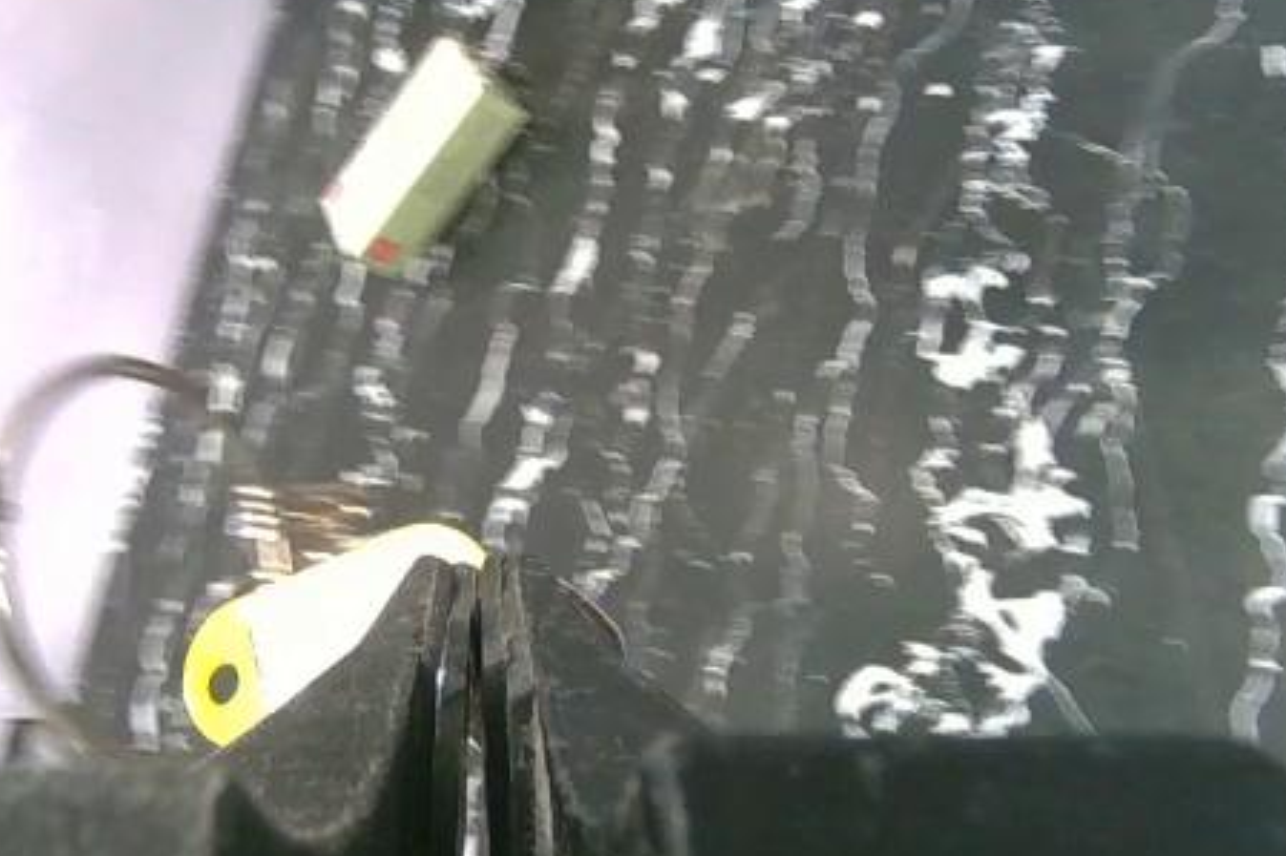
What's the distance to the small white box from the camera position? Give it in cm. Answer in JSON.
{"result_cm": 53.9}
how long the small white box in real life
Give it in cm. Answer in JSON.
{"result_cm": 11.3}
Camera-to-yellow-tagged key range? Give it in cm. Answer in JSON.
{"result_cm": 16.0}
